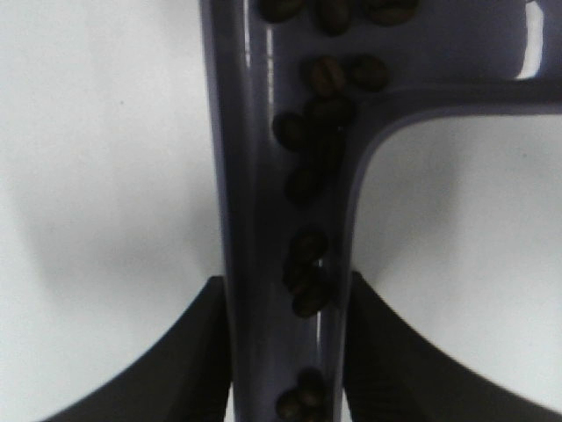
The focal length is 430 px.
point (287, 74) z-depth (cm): 10.3
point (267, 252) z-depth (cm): 11.9
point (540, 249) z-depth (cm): 10.9
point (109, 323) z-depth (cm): 13.1
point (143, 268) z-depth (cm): 12.2
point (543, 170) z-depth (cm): 10.3
